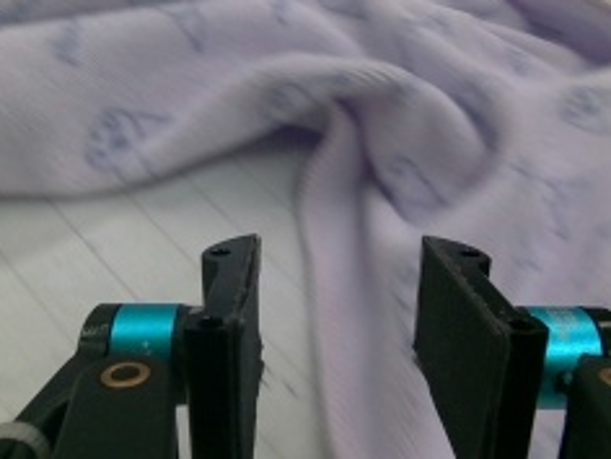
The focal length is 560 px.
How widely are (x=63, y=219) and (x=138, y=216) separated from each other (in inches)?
0.80

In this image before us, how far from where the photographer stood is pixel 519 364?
0.072 metres

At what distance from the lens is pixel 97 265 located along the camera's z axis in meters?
0.145

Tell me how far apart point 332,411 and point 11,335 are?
0.076 metres

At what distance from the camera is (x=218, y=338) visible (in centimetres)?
7.0

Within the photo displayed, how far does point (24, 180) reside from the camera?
0.150 metres

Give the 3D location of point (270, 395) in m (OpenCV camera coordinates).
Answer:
(-0.009, 0.041, 0.135)

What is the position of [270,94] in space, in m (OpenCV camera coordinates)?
(-0.011, -0.041, 0.175)

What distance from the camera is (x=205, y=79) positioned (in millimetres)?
174

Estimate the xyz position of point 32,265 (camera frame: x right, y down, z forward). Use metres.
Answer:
(-0.070, 0.009, 0.139)

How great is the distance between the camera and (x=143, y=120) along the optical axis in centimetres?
16.6

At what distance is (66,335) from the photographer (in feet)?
0.426

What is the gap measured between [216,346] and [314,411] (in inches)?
2.66

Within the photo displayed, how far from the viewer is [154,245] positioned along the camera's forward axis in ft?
0.504

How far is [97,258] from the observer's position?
147 millimetres
